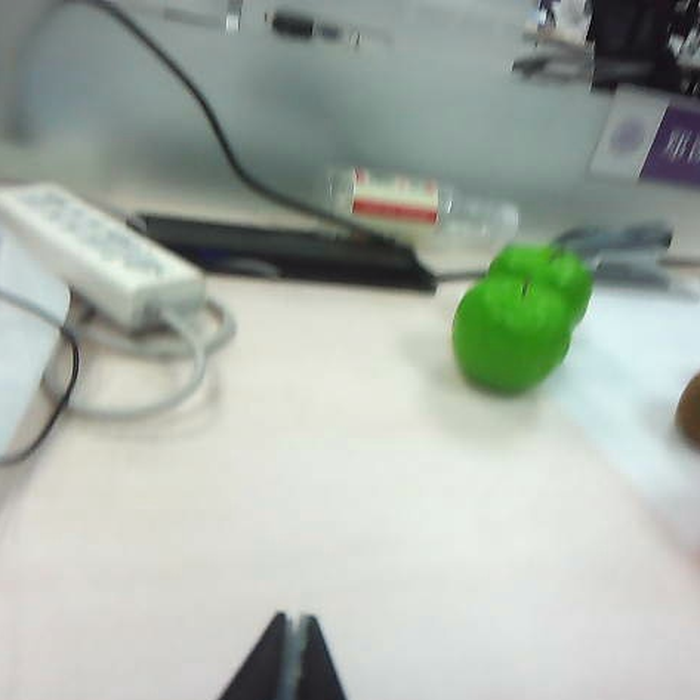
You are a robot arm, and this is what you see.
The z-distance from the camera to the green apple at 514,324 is 43cm.
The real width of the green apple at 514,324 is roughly 8cm.
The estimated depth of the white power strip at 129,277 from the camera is 42cm.
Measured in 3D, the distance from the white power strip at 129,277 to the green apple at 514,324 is 24cm.
